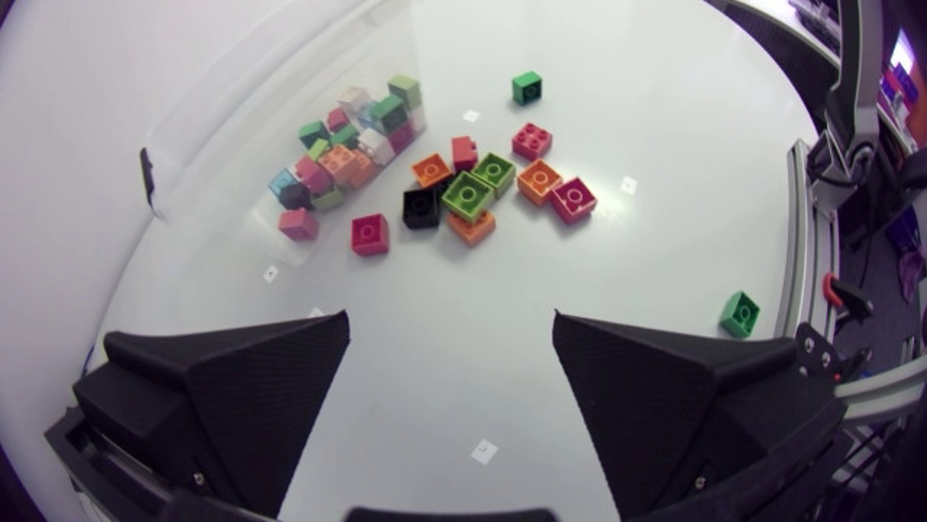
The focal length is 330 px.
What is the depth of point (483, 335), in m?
0.265
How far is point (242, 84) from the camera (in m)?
0.292
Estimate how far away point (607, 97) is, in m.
0.354
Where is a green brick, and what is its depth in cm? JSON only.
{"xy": [468, 195], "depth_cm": 28.5}
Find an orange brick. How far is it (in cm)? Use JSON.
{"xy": [471, 232], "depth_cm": 28.5}
